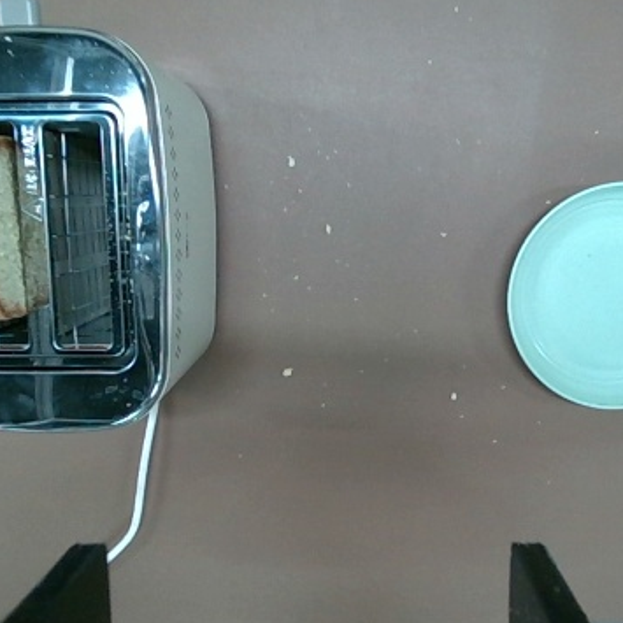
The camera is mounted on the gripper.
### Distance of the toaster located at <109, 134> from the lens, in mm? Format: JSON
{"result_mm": 400}

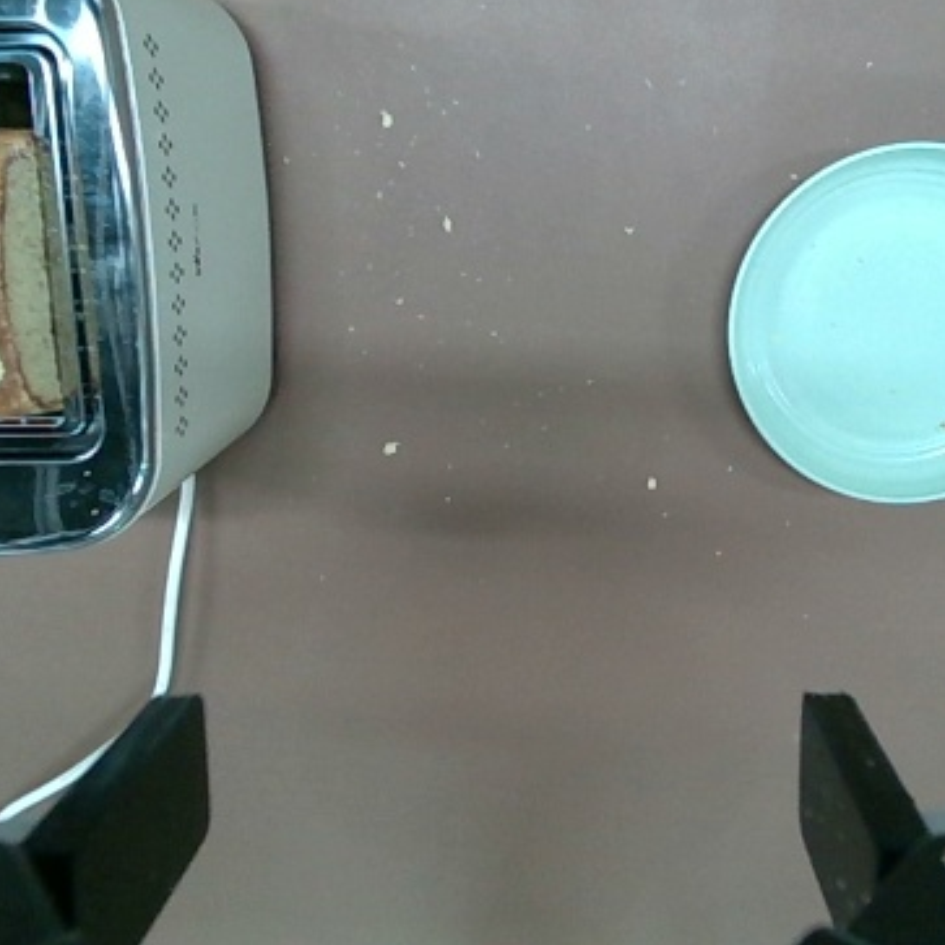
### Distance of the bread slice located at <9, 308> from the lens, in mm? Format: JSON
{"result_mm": 344}

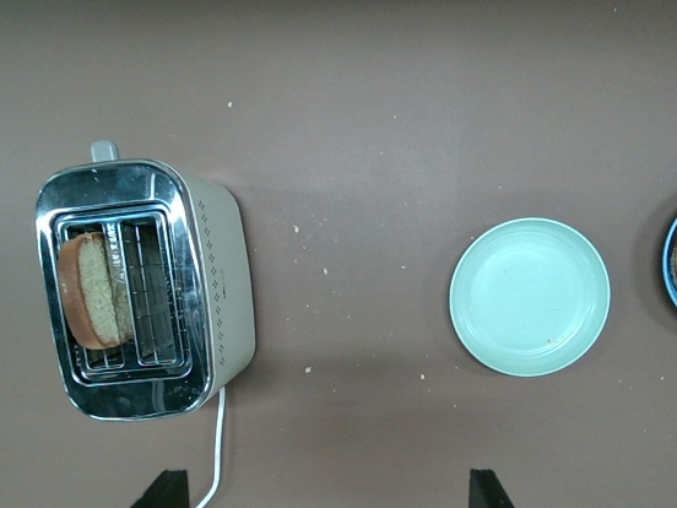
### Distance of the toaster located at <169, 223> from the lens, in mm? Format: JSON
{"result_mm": 436}

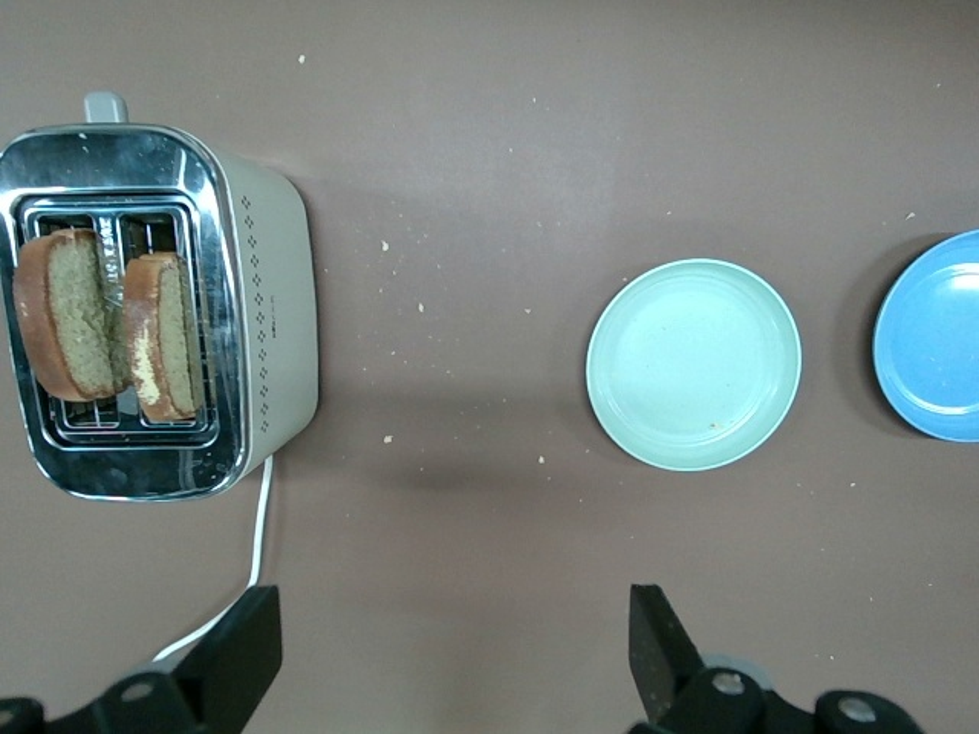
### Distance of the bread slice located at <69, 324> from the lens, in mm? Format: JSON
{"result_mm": 346}

